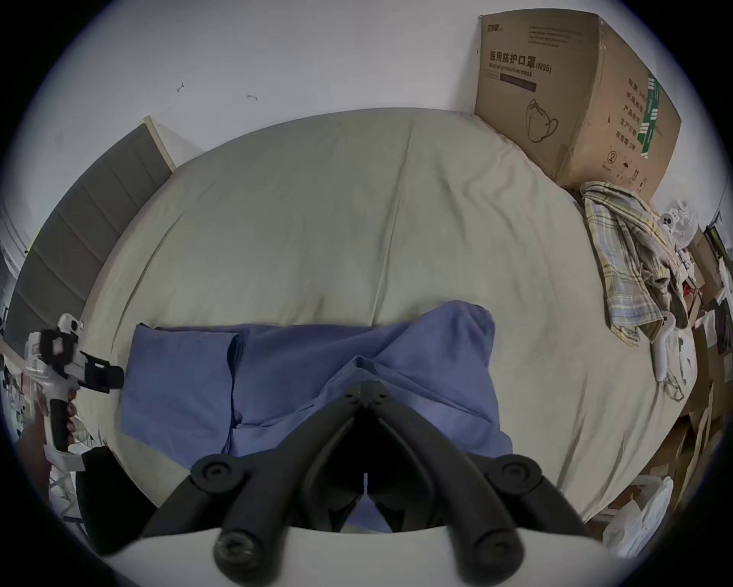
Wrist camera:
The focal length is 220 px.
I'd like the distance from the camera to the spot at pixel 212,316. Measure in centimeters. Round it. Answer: About 22 cm.
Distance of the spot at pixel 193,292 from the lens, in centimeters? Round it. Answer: It's 25 cm away.
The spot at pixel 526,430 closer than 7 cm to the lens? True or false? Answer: False.
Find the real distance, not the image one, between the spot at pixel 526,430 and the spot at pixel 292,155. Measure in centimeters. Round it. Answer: Straight line: 64 cm.
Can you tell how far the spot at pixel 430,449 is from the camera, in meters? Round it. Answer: 0.05 m, roughly.
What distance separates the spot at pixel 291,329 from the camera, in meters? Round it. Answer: Around 0.20 m.
